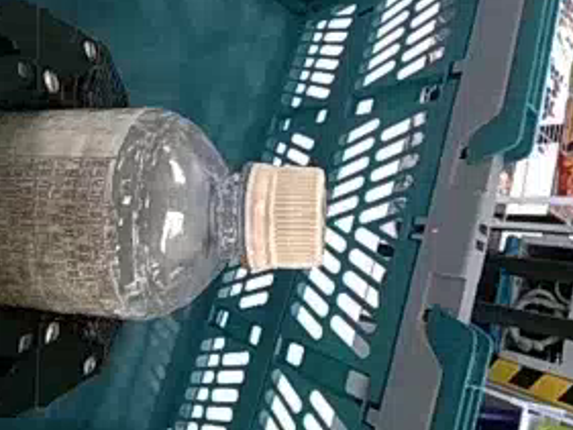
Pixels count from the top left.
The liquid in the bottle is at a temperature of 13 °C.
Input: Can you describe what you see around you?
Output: A clear bottle with a label and a ribbed cap lies sideways between my dark gripper fingers. Behind it is a plastic crate with rows of slots in its side, and beyond the crate's edge there is a cluttered background with a striped strip.
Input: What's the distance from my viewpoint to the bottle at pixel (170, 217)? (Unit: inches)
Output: Approximately 5.3 inches.
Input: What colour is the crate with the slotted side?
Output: The crate is teal green.
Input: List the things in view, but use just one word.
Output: Containers
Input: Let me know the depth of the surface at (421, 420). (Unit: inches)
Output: The surface at (421, 420) sits about 7.7 inches away.
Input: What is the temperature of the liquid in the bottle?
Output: The liquid in the bottle is at 13 °C.
